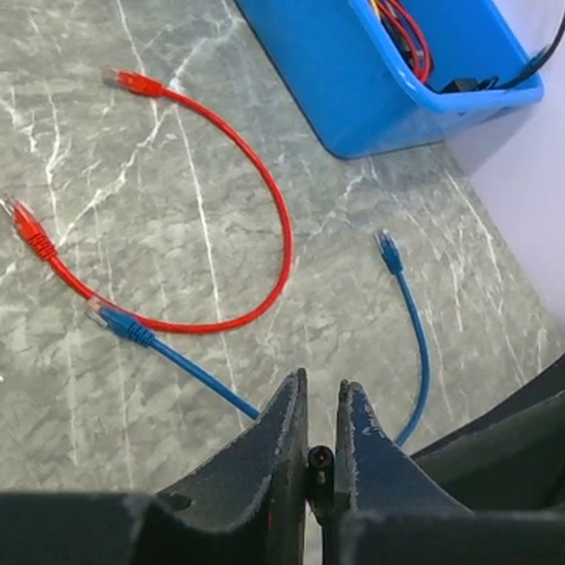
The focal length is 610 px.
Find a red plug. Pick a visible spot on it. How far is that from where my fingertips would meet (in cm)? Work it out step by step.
Where the fingertips would meet: pixel (329, 393), depth ≈ 14.9 cm
Red plug: pixel (25, 222), depth ≈ 34.6 cm
Forward = object depth - fingertip depth = 34.6 - 14.9 = 19.7 cm
Right of the fingertips ≈ -18.2 cm
Down from the fingertips ≈ -7.4 cm
Straight-line distance = sqrt(forward^2 + right^2 + down^2) = sqrt(19.7^2 + (-18.2)^2 + (-7.4)^2) = 27.8 cm
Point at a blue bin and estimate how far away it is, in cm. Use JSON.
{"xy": [363, 103], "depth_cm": 53.2}
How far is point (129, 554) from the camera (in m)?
0.032
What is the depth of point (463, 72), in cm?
73.2
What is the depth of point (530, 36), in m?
0.703
